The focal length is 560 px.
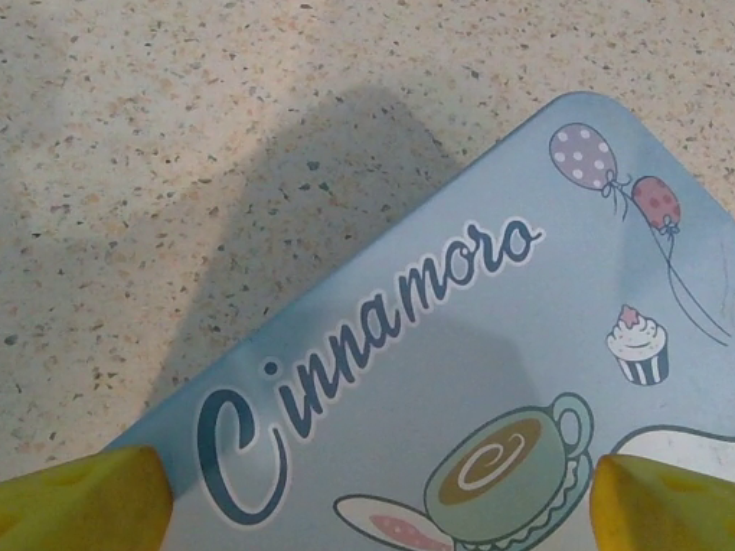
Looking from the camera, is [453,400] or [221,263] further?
[221,263]

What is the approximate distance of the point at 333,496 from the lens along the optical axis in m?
0.097

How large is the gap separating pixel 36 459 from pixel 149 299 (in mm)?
55

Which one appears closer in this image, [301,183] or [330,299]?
[330,299]

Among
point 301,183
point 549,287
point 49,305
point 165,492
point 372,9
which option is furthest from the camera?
point 372,9

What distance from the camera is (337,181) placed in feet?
0.651

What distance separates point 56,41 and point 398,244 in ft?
0.534

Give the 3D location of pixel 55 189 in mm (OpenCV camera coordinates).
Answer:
(-101, -28, 180)

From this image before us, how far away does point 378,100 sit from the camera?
0.211m

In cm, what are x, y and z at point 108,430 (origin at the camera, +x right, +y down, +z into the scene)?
(-7.5, 4.5, 16.2)

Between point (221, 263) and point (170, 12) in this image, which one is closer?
point (221, 263)

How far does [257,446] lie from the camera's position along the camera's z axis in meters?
0.097

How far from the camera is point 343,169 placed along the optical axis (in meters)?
0.200

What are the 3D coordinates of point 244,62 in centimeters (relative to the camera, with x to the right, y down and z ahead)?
(-4.5, -7.8, 20.6)

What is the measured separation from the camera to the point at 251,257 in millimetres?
185

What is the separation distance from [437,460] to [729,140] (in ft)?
0.702

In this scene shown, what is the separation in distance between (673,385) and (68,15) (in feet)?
0.733

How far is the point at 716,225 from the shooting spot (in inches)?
4.97

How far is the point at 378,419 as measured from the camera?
0.332 feet

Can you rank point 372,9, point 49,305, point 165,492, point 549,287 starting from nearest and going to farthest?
point 165,492 → point 549,287 → point 49,305 → point 372,9

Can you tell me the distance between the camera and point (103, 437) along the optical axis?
0.161m

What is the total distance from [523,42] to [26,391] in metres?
0.221

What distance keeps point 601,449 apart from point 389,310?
0.159 ft
